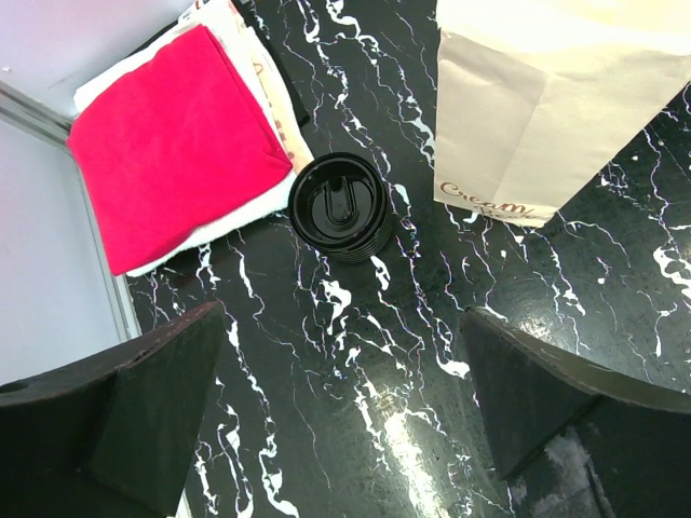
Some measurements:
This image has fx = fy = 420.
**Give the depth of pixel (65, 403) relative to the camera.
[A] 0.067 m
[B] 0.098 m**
A

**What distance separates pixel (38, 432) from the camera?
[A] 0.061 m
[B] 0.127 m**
A

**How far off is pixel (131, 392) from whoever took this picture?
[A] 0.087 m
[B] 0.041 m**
A

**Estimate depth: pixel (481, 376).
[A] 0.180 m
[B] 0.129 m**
B

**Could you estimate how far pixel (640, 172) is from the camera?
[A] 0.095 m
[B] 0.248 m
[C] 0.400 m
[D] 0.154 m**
C

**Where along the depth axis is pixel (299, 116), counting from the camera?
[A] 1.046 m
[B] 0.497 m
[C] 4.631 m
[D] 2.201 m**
B

